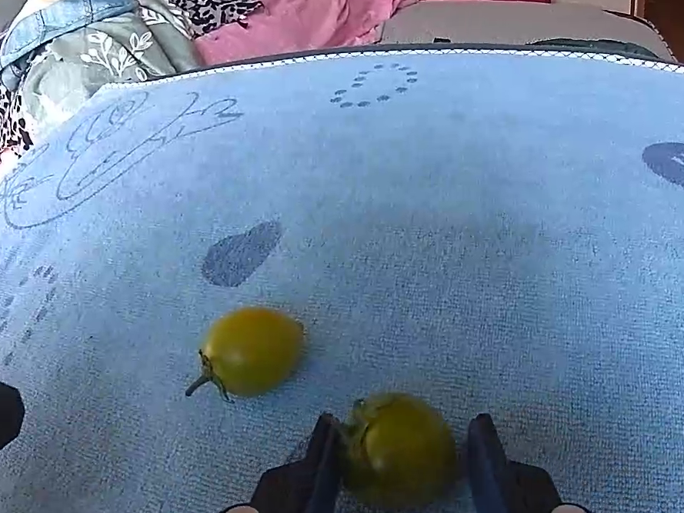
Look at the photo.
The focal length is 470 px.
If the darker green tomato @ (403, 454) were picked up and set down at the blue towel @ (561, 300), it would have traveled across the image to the right.
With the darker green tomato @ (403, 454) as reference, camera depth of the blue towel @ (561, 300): farther.
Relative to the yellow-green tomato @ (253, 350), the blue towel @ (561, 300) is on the right in the image.
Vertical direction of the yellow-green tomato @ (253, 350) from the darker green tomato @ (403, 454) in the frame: up
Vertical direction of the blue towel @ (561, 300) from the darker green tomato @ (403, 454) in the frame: up
